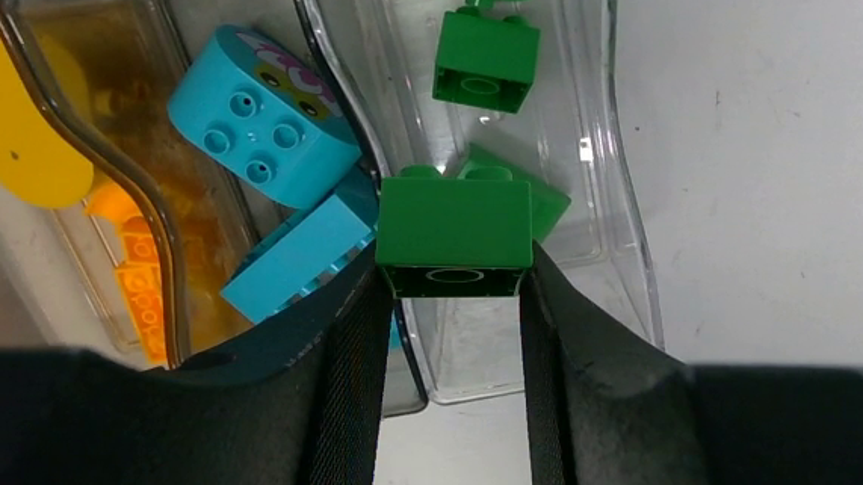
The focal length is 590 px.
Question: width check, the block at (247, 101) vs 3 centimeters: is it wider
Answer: Yes

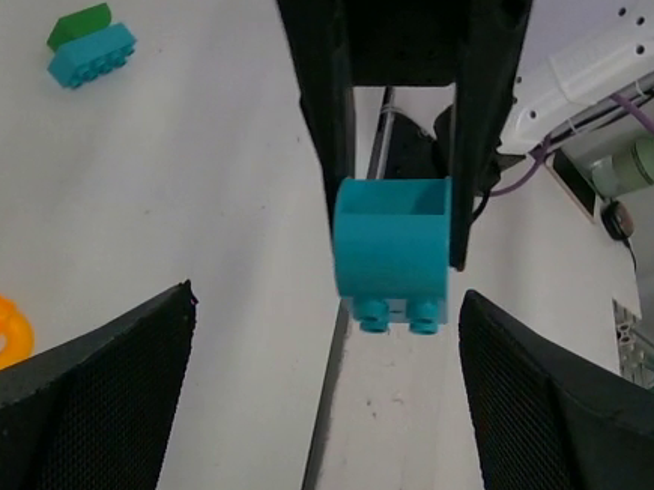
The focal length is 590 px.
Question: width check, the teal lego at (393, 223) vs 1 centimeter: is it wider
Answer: Yes

